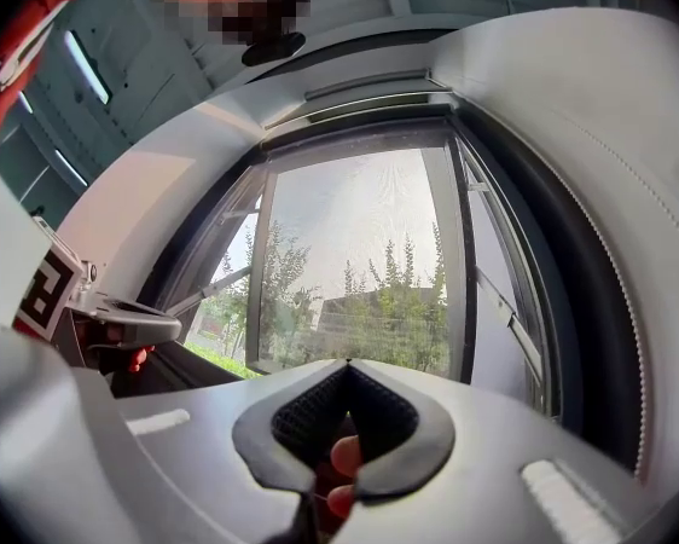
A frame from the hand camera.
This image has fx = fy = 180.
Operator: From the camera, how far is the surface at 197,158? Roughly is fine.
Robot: approximately 0.40m
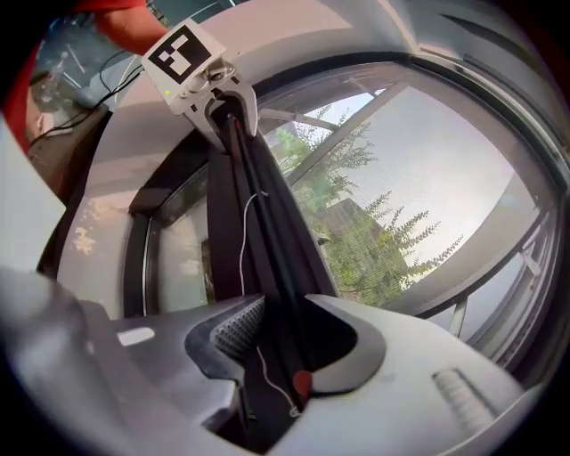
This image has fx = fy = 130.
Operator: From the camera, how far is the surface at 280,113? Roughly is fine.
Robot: approximately 0.36m
